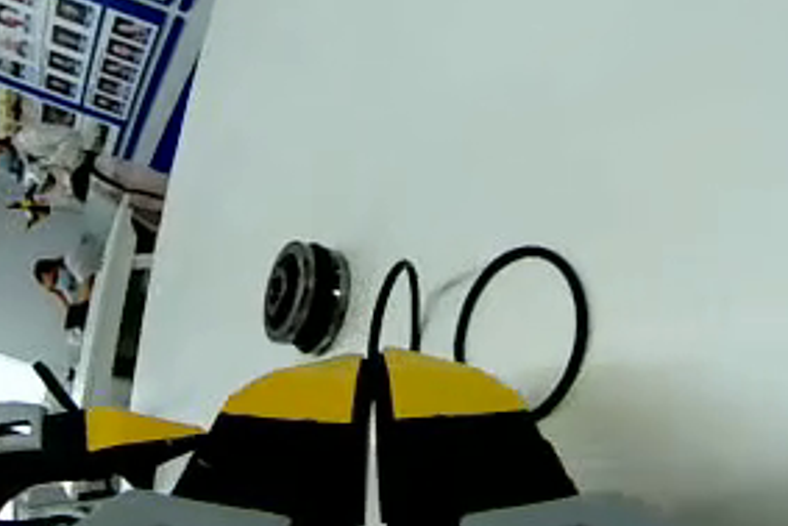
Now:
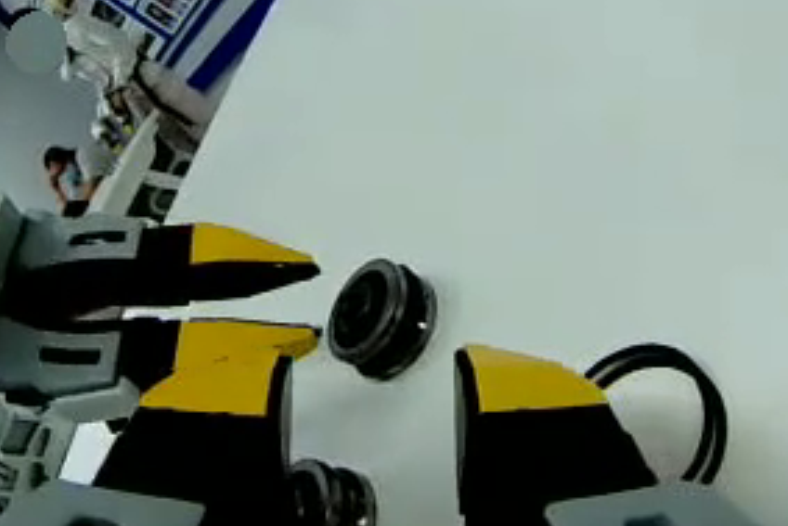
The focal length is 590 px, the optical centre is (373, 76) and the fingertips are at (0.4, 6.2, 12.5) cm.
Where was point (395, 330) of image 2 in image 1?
[311, 300]
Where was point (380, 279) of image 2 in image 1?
[292, 260]
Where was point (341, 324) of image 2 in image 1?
[269, 308]
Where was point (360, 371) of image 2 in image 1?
[295, 347]
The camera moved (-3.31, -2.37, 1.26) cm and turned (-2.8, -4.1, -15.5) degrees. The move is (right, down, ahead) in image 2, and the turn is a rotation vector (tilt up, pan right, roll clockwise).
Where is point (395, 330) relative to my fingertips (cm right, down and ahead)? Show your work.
Match in image 1: (311, 300)
Lens distortion: too large to triangulate
Depth by eye ≈ 18.6 cm
Right of the camera ≈ 0.7 cm
Down from the camera ≈ 8.6 cm
From the fingertips = (right, down, depth) − fingertips = (0.7, 8.6, 18.6) − (0.4, 6.2, 12.5) = (0.3, 2.4, 6.1) cm
Between the fingers? no
